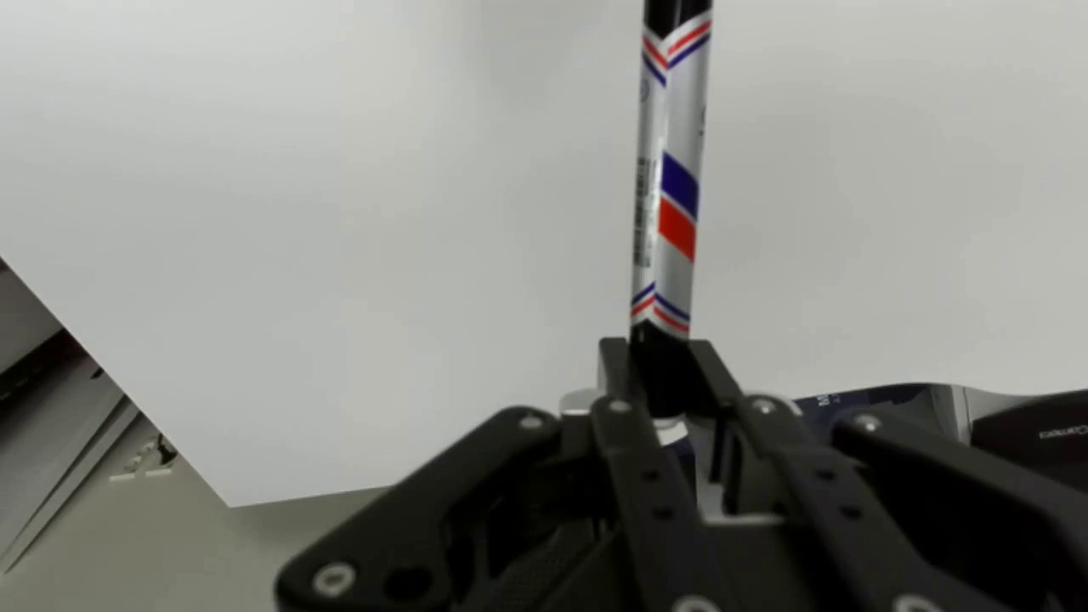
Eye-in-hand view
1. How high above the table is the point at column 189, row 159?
About 0.0 centimeters
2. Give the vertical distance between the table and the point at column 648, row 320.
About 24.3 centimeters
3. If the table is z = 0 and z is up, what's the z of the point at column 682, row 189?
About 23.3 centimeters
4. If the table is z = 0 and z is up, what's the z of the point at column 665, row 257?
About 23.8 centimeters
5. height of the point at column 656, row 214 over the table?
About 23.5 centimeters
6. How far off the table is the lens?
About 36.9 centimeters
